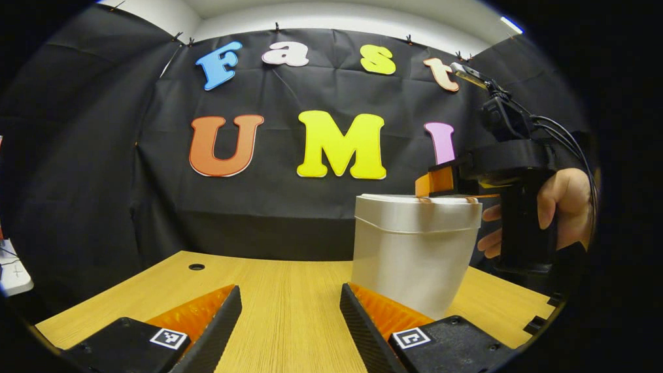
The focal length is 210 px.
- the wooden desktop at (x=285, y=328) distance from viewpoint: 28cm
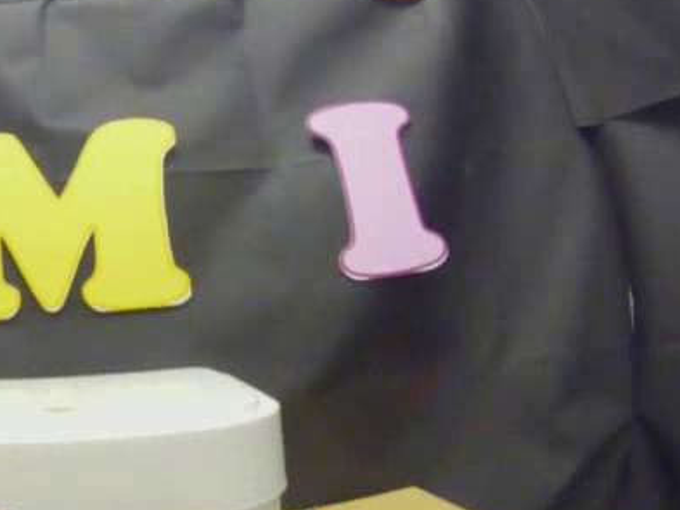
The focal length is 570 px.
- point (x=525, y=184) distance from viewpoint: 90cm
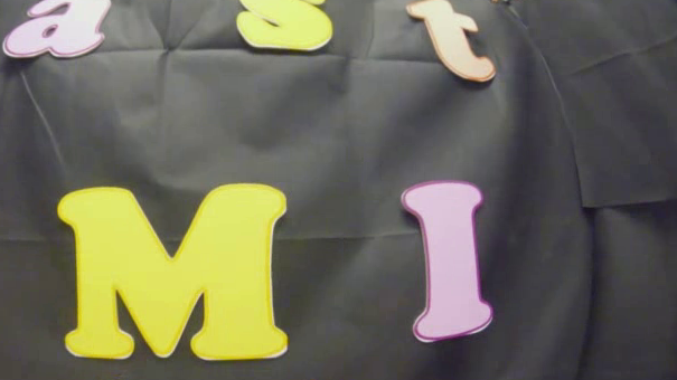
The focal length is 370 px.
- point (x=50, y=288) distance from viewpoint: 38cm
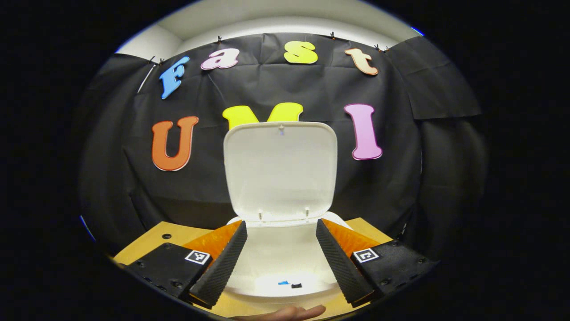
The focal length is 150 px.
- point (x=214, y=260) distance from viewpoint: 7cm
